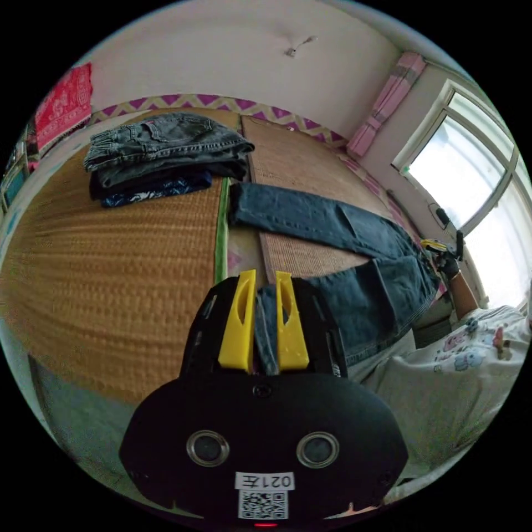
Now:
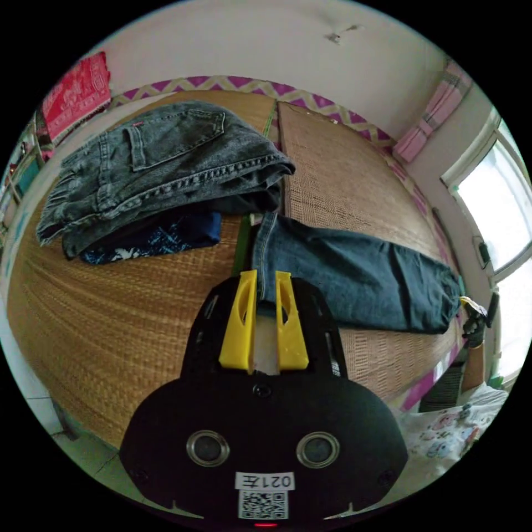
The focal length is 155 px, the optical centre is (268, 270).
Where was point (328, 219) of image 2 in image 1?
[282, 183]
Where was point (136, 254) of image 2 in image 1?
[151, 194]
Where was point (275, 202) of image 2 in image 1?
[244, 170]
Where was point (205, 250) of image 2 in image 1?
[201, 191]
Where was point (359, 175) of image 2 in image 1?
[310, 164]
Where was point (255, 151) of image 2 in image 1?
[231, 137]
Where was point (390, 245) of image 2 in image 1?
[337, 202]
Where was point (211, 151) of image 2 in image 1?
[207, 135]
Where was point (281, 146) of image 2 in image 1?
hidden
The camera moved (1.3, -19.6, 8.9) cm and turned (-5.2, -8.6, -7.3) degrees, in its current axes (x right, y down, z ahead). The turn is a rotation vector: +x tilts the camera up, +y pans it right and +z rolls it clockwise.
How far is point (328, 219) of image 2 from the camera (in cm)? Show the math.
Match in image 1: (282, 183)
Lens distortion: too large to triangulate
Depth ≈ 35.0 cm
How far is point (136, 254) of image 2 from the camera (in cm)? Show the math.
Match in image 1: (151, 194)
Lens distortion: too large to triangulate
Depth ≈ 18.6 cm
